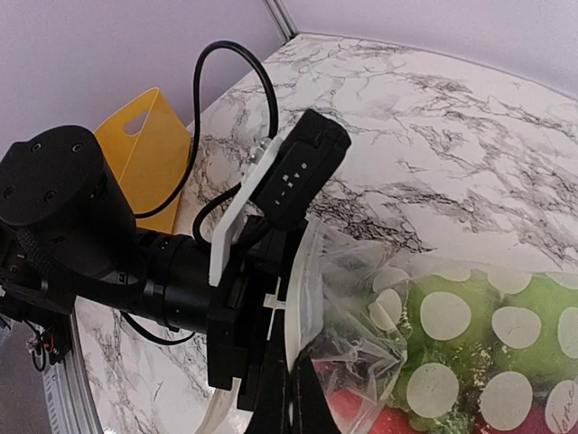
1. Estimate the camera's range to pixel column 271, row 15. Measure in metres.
Maybe 0.647 m.
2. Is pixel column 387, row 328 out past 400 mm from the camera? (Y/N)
N.
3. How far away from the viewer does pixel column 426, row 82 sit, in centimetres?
36.5 cm, roughly.
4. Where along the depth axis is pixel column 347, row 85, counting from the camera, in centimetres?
I'd say 43.3 cm.
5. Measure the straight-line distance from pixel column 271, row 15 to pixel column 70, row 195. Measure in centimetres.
I get 72.3 cm.
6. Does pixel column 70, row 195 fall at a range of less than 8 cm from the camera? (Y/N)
N.
